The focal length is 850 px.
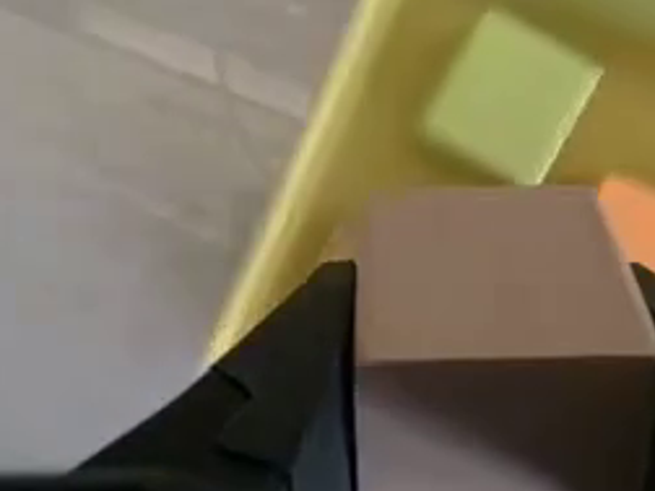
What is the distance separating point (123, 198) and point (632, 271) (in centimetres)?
14.2

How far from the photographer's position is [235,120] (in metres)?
0.210

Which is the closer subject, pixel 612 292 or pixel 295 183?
pixel 612 292

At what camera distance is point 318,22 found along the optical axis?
0.209 metres

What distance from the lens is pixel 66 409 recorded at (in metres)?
0.212

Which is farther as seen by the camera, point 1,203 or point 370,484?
point 1,203

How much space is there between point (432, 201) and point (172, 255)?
0.116m

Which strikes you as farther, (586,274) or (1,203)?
(1,203)

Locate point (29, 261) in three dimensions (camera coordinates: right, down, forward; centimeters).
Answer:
(-7.1, 0.3, 21.1)

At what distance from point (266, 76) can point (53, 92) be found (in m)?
0.052

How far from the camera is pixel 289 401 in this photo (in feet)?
0.236

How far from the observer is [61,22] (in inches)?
8.25

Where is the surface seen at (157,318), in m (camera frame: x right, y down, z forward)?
(-0.041, 0.017, 0.211)

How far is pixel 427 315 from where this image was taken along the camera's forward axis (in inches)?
3.42

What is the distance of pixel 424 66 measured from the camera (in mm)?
205

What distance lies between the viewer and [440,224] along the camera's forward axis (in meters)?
0.102

